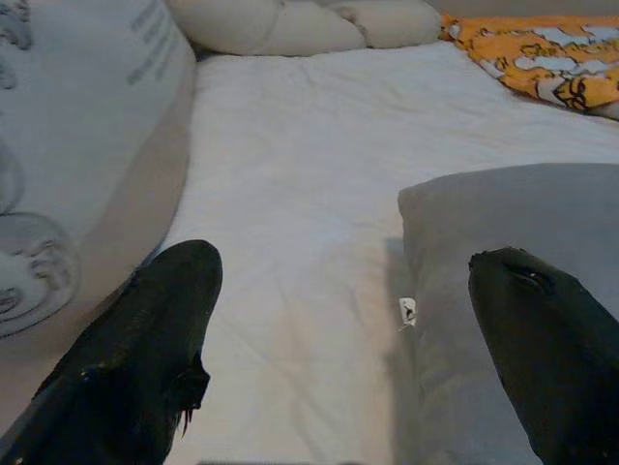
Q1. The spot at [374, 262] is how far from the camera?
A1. Around 400 millimeters.

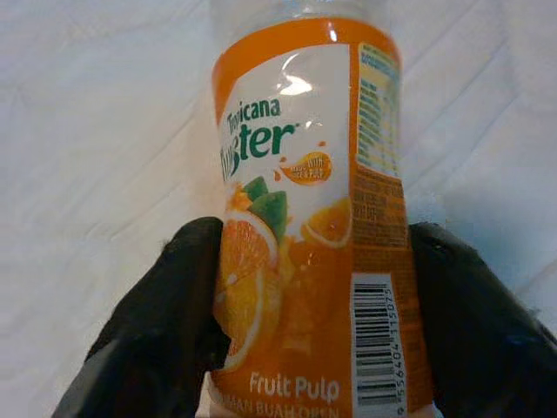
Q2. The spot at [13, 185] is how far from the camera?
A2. Around 170 millimeters.

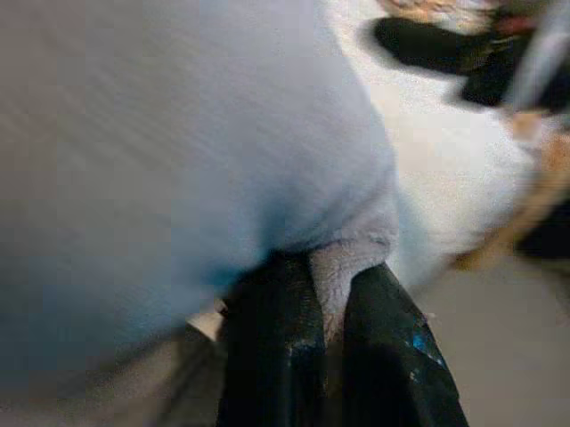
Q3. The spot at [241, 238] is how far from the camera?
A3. Around 65 millimeters.

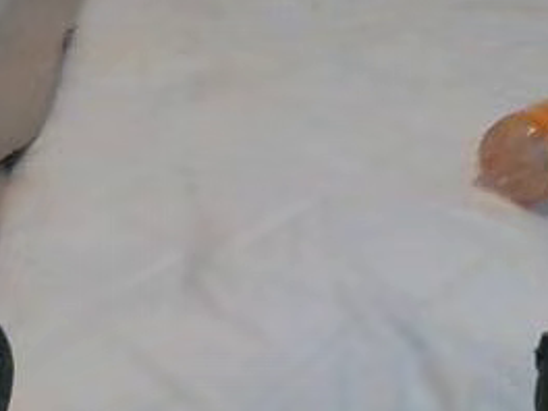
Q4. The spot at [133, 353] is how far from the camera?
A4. Around 428 millimeters.

